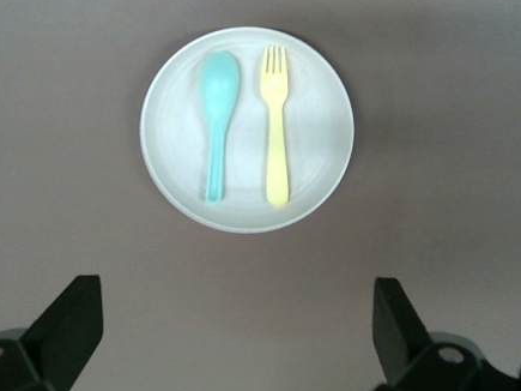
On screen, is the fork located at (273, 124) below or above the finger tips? Above
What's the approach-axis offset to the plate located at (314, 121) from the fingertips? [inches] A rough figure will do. 12 in
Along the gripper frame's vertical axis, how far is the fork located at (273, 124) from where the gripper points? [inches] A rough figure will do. Up: 2 in
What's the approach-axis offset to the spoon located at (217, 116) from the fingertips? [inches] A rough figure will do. 11 in
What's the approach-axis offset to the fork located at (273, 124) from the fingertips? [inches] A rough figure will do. 11 in
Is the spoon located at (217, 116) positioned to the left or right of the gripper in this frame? Left
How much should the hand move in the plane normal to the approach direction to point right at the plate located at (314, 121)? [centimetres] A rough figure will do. Right: 6 cm, then up: 5 cm
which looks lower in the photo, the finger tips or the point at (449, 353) The point at (449, 353)
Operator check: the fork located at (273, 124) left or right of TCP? Right
